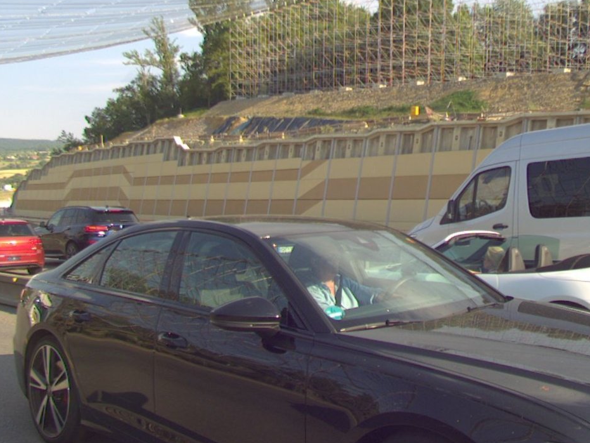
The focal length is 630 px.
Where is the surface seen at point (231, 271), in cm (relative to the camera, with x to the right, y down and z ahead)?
(-47, 37, 489)

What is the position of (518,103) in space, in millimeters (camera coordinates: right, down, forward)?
(27041, -13767, 73790)

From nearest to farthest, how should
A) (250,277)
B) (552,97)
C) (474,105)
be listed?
(250,277) → (552,97) → (474,105)

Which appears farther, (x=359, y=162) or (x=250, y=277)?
(x=359, y=162)

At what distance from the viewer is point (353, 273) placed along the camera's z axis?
169 inches

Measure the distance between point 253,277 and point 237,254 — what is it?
0.69 feet

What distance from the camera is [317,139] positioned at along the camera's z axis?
7678 cm

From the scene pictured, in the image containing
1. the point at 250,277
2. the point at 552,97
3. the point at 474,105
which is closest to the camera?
the point at 250,277

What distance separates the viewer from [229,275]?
4835mm

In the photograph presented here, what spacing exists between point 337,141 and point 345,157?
247cm

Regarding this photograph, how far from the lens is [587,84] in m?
70.2

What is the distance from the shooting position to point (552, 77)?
74300 mm

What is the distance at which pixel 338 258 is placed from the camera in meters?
4.44

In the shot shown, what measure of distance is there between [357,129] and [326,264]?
7258 cm

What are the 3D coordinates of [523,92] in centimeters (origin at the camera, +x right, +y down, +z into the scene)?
(2808, -1518, 7487)

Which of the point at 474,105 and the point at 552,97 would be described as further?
the point at 474,105

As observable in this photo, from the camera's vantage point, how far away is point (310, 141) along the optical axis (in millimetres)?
77925

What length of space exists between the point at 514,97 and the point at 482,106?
4.02 metres

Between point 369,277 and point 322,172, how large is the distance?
7198 centimetres

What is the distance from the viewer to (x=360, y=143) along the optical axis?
73.3 meters

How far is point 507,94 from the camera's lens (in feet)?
251

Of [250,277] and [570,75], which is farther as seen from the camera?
[570,75]

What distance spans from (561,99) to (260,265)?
242 ft
